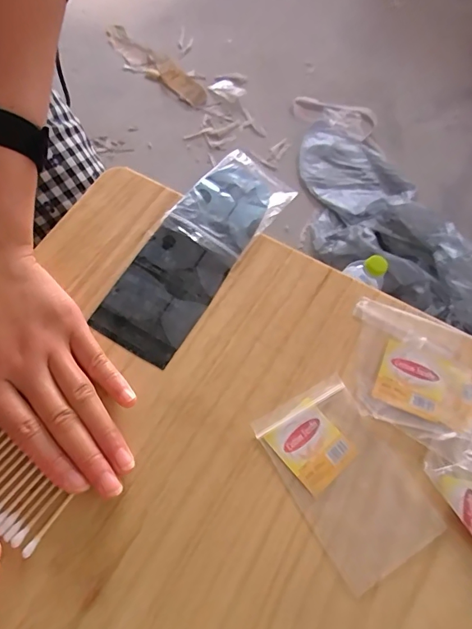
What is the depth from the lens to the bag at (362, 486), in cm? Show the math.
Opposite edges: (292, 399), (400, 566)
Actual size across the line of sight ~ 11.4 cm
Size in pixels = sqrt((400 - 292)**2 + (566 - 399)**2) = 199 px
Focal length ~ 450 px
Distance from the camera = focal length * actual size / size in pixels = 450 * 11.4 / 199 = 25.8 cm
